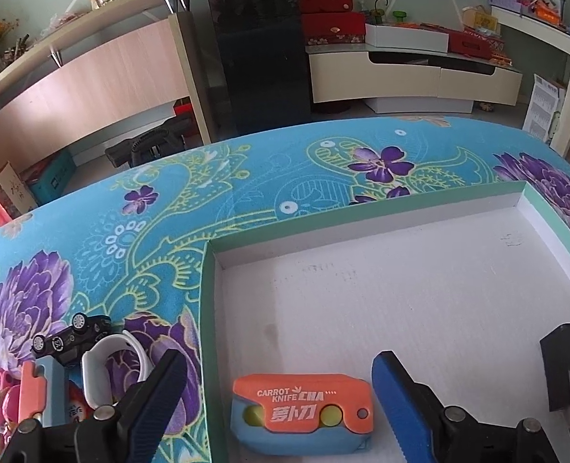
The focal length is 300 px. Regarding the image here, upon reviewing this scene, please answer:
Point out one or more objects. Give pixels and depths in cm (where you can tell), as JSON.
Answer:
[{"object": "black toy car", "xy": [72, 338], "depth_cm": 15.4}, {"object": "white band", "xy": [113, 373]}, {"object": "shallow tray", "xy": [440, 300], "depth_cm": 17.1}]

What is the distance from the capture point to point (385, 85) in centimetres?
115.9

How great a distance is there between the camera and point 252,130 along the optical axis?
1.200m

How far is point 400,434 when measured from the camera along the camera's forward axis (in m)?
0.073

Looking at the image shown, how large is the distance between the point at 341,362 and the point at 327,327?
0.079ft

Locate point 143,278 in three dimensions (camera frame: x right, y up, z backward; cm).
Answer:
(-11.4, -3.5, -21.5)

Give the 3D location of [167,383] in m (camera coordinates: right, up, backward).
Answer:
(-0.040, -0.051, -0.084)

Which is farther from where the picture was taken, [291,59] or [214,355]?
[291,59]

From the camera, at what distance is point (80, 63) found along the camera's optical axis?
0.908 meters

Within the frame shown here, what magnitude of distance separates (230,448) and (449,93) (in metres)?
1.615

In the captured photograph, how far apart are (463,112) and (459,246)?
160.3cm

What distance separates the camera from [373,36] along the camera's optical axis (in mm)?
1074

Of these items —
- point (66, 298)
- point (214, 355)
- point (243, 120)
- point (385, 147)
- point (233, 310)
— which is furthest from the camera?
point (243, 120)

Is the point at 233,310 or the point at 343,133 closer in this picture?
the point at 233,310

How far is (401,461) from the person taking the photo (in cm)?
10.8

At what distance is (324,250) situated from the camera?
0.212 metres

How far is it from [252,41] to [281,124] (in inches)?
15.10

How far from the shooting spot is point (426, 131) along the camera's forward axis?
1.035 feet
